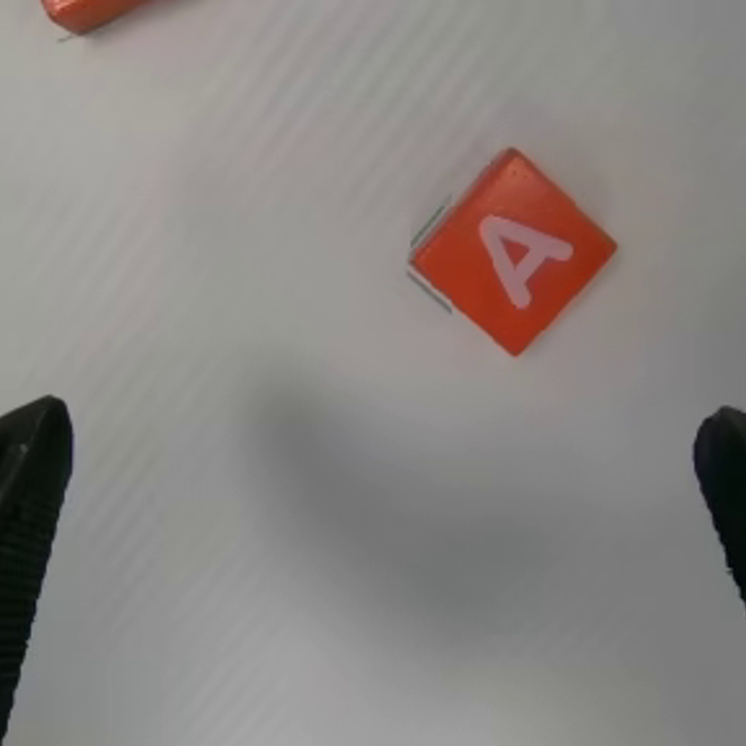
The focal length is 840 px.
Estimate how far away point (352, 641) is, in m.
0.207
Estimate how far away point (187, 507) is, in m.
0.199
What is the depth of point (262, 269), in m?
0.182
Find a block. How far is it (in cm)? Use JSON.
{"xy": [509, 256], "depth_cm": 16.4}
